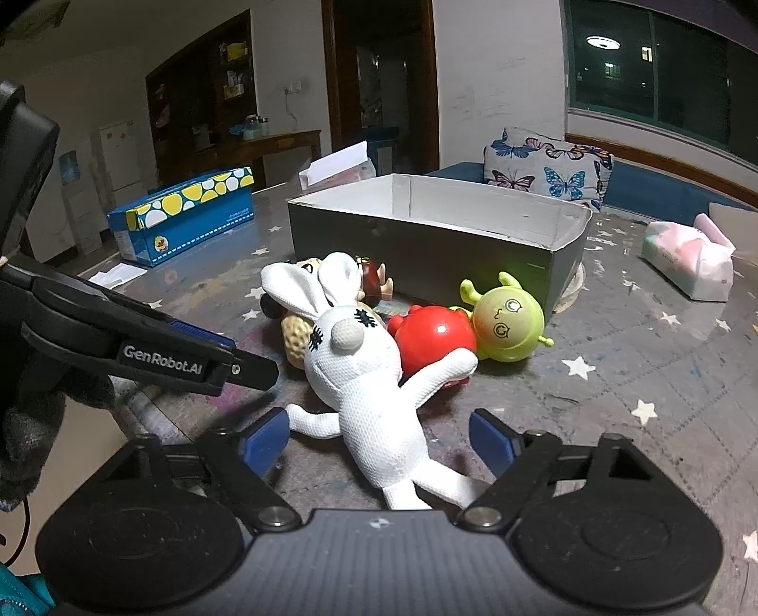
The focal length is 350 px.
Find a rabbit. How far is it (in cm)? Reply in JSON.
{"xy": [354, 371], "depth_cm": 17.6}
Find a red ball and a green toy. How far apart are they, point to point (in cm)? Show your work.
Red ball: at (430, 332), depth ≈ 20.2 cm
Green toy: at (506, 317), depth ≈ 21.1 cm
Difference across the image ≈ 5.1 cm
Depth difference = 21.1 - 20.2 = 0.9 cm
Straight-line distance = √(difference across the image² + depth difference²) = √(5.1² + 0.9²) = 5.2 cm
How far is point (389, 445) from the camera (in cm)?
15.2
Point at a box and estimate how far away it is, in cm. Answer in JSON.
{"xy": [156, 227], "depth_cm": 42.6}
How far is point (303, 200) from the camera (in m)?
0.385
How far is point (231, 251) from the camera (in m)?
0.456
